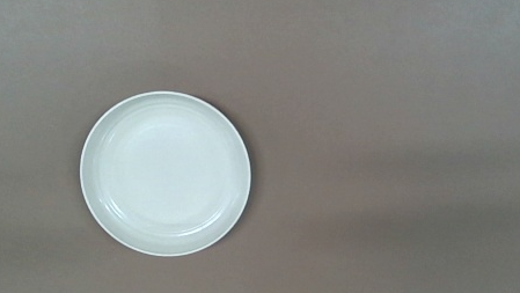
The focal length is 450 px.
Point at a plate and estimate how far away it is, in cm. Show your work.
Pixel: (165, 161)
Opposite edges: (80, 173), (250, 173)
Apparent size = 250 - 80 = 170 px
Actual size: about 19.8 cm
Distance = focal length * actual size / apparent size = 450 * 19.8 / 170 = 52.4 cm
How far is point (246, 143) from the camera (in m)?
0.54
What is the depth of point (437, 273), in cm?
57.9
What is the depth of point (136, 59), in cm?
51.5
